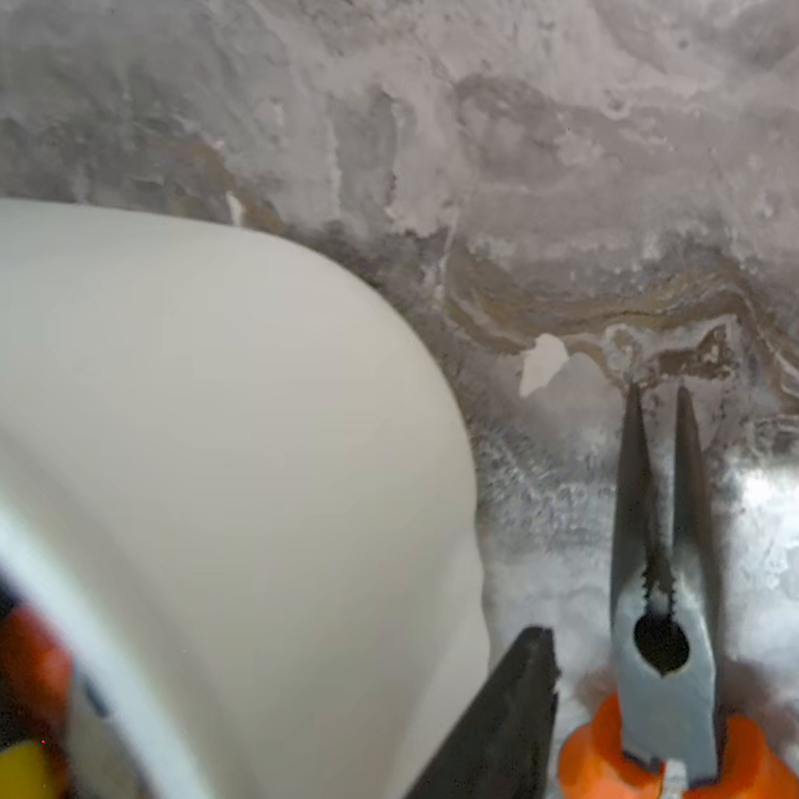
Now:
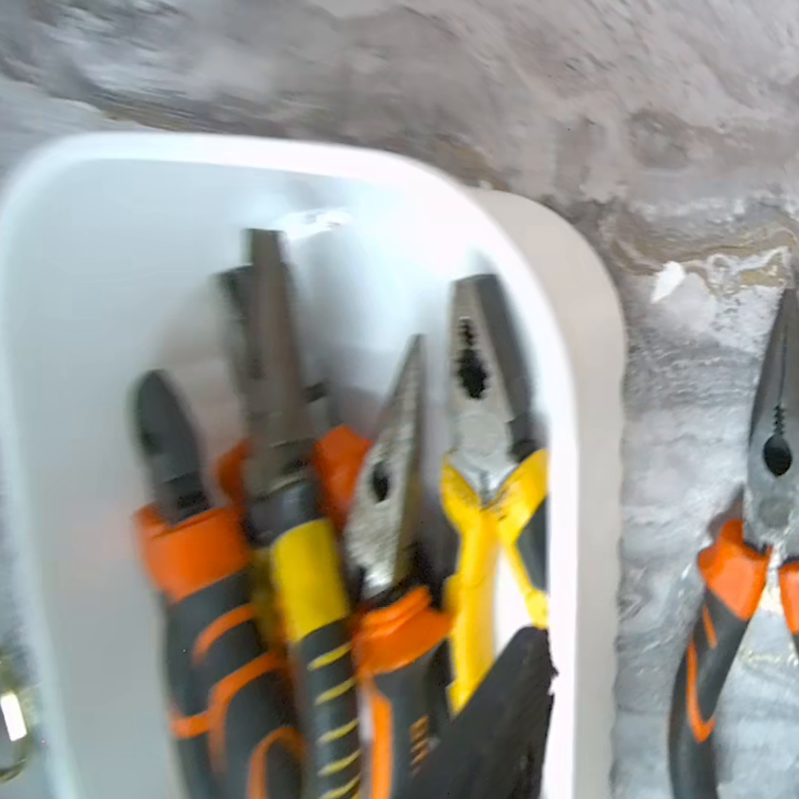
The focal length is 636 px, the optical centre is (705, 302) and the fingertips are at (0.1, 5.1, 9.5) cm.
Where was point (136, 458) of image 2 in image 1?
out of view
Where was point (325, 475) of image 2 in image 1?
[19, 671]
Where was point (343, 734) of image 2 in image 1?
out of view
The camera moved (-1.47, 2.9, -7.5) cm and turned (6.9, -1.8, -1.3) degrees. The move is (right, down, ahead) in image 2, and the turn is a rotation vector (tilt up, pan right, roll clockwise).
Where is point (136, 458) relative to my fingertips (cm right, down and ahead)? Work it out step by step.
Same point in image 1: out of view, so can't triangulate
Estimated depth ≈ 18.7 cm
Right of the camera ≈ -16.7 cm
Down from the camera ≈ 4.3 cm
From the fingertips = (right, down, depth) - fingertips = (-16.7, 4.3, 18.7) - (0.1, 5.1, 9.5) = (-16.8, -0.8, 9.2) cm
Between the fingers? no
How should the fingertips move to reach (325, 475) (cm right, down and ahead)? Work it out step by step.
Same point in image 1: (19, 671)
Lens distortion: small
Corrected for the turn = (19, 671) rotated by (-6.9, 1.8, 1.3) degrees = (0, 749)
Disparity in x = 0 - 325 = -325 px
Pixels from centre = 0 - 705 = -705 px
Depth = (focal length × move right - pixels from centre × move ahead) / disparity = (636 × (-1.47) - (-705) × (-7.5)) / (-325) = (-934.92 - 5287.5) / (-325) = -6222.42 / (-325) = 19.1 cm
Right of the camera ≈ -11.4 cm
Down from the camera ≈ 4.8 cm
From the fingertips = (right, down, depth) - fingertips = (-11.4, 4.8, 19.1) - (0.1, 5.1, 9.5) = (-11.5, -0.3, 9.6) cm
Between the fingers? no
